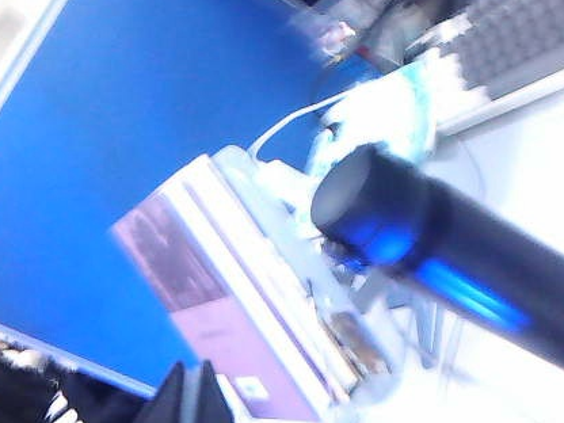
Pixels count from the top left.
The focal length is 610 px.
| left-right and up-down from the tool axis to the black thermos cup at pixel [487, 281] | Right 13.9cm / down 17.7cm. |
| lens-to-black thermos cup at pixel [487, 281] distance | 34.9cm. |
